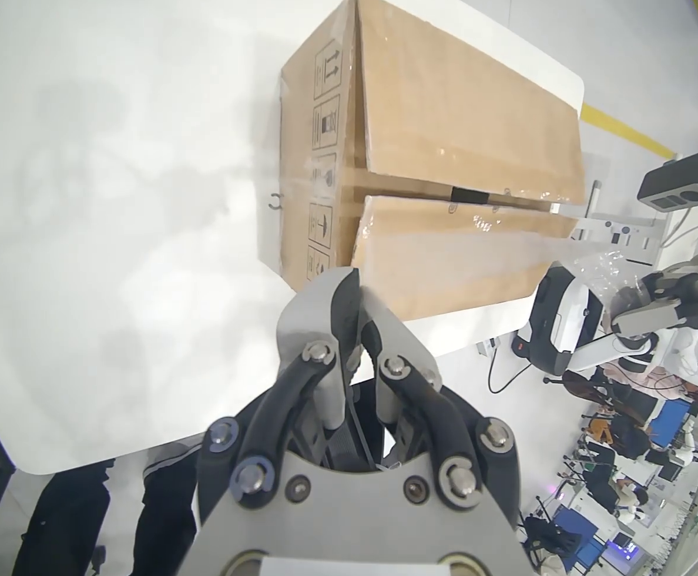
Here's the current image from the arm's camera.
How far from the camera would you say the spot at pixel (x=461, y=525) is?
I'd estimate 0.051 m.
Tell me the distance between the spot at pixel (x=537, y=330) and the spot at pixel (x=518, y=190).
Around 1.908 m.
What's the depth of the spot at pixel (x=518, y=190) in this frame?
0.246 m.
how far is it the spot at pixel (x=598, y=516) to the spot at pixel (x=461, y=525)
Close to 6.820 m.
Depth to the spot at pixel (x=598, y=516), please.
Estimated at 4.017 m.
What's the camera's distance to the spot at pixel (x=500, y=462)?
0.064 m, roughly.
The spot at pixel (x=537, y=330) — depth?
It's 1.774 m away.
